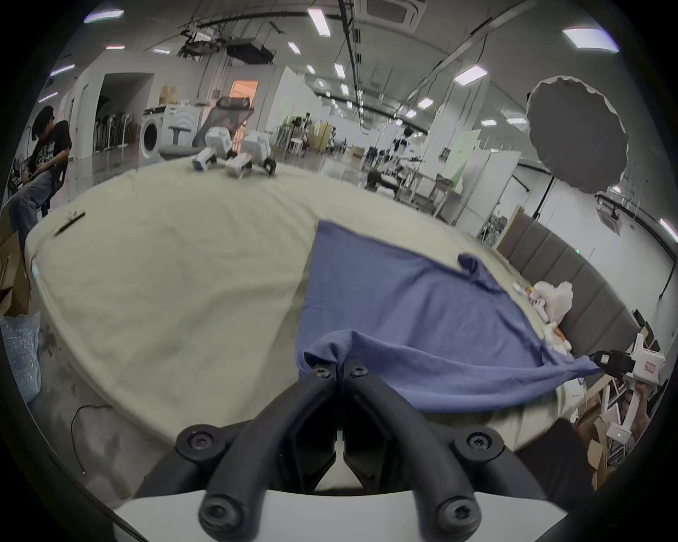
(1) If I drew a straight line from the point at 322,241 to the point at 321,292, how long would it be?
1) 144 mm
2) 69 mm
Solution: 1
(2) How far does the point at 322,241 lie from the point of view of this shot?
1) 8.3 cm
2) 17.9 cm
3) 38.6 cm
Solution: 3
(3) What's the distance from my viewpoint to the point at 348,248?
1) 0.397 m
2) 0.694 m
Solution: 1
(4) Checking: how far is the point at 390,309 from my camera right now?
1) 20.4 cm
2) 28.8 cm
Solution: 2
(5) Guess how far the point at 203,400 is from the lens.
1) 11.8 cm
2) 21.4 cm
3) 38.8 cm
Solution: 1
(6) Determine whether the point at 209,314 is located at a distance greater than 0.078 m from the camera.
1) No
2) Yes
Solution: 2
